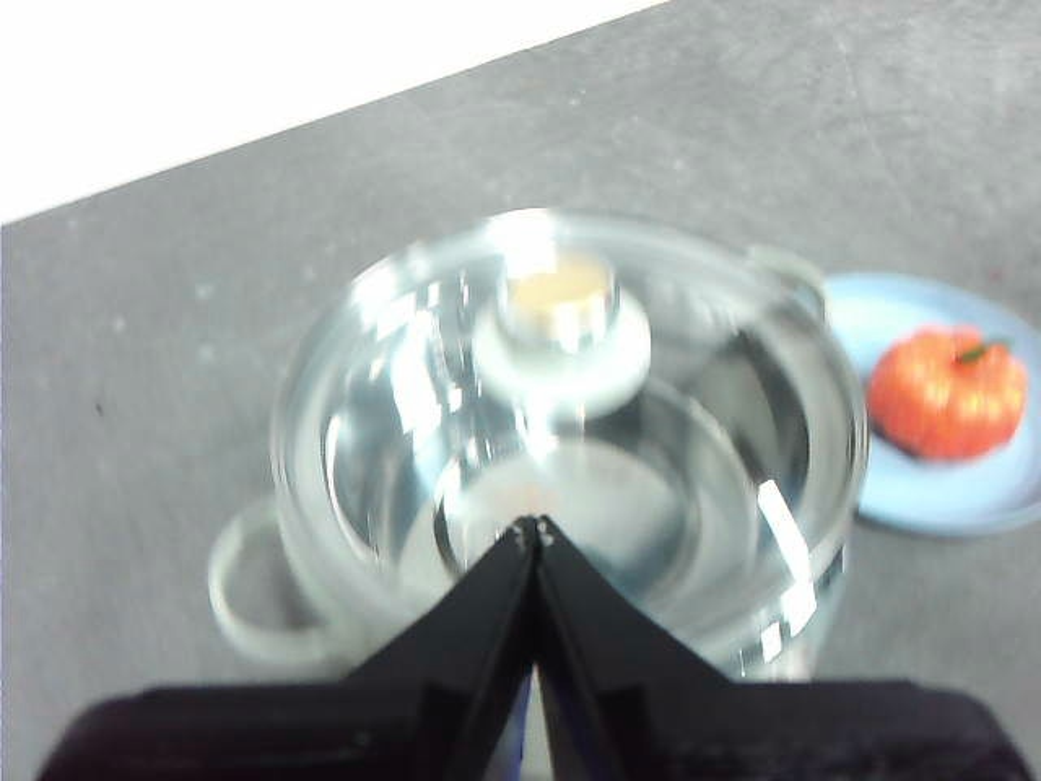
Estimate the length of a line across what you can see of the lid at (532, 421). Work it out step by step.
Real size: about 23.7 cm
Endpoints: (280, 399), (862, 452)
Apparent size = sqrt((862 - 280)^2 + (452 - 399)^2) = 584 px
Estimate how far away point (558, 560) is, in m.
0.11
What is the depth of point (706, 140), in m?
0.68
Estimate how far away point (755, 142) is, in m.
0.67
